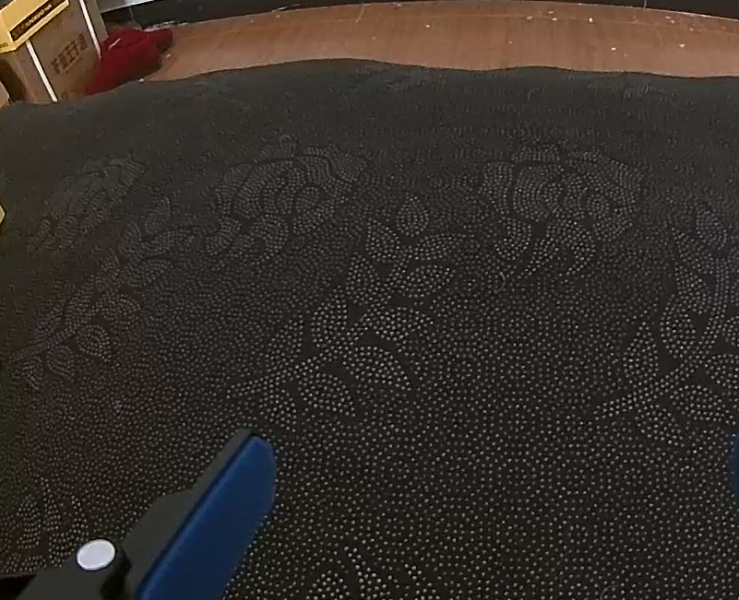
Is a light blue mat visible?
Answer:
no
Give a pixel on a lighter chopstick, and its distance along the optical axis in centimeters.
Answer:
This image doesn't seem to have a lighter chopstick in it.
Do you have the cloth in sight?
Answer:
yes
